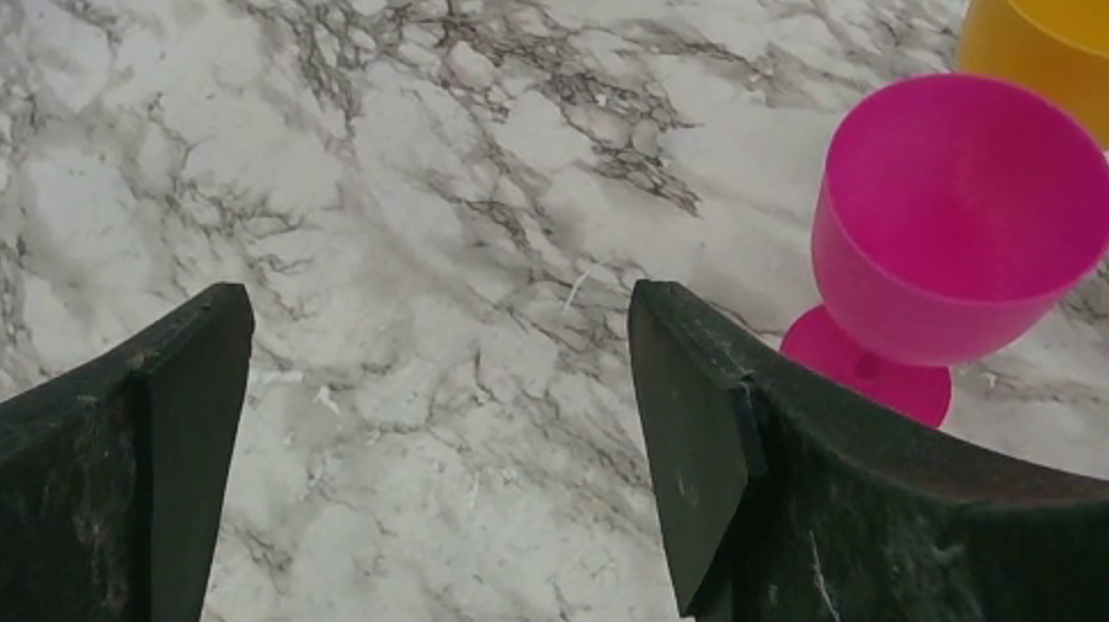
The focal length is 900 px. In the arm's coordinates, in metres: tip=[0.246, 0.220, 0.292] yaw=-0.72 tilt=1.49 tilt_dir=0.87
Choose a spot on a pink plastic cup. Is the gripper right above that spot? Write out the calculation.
Pink plastic cup: at (970, 204)
Spot straight below the gripper: (555, 603)
Error right in the image ≈ 0.164 m
Error up in the image ≈ 0.107 m
Image right, in the arm's axes = (cos(yaw), sin(yaw)) = (cos(-0.72), sin(-0.72)) = (0.752, -0.659)
Image up, in the arm's axes = (-sin(yaw), cos(yaw)) = (0.659, 0.752)
Move = error right × image right + error up × image up = 0.164 × (0.752, -0.659) + 0.107 × (0.659, 0.752) = (0.194, -0.028) m
Target = tip + move = (0.246, 0.220) + (0.194, -0.028) = (0.440, 0.192) m
Distance to move = √(0.194² + (-0.028)²) = 0.196 m
Lined up (within 0.02 m)? 0.196 ≥ 0.02, so no
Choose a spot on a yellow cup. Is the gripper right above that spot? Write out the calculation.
Yellow cup: at (1087, 12)
Spot straight below the gripper: (555, 603)
Error right in the image ≈ 0.225 m
Error up in the image ≈ 0.177 m
Image right, in the arm's axes = (cos(yaw), sin(yaw)) = (cos(-0.72), sin(-0.72)) = (0.752, -0.659)
Image up, in the arm's axes = (-sin(yaw), cos(yaw)) = (0.659, 0.752)
Move = error right × image right + error up × image up = 0.225 × (0.752, -0.659) + 0.177 × (0.659, 0.752) = (0.286, -0.015) m
Target = tip + move = (0.246, 0.220) + (0.286, -0.015) = (0.532, 0.205) m
Distance to move = √(0.286² + (-0.015)²) = 0.286 m
Lined up (within 0.02 m)? 0.286 ≥ 0.02, so no
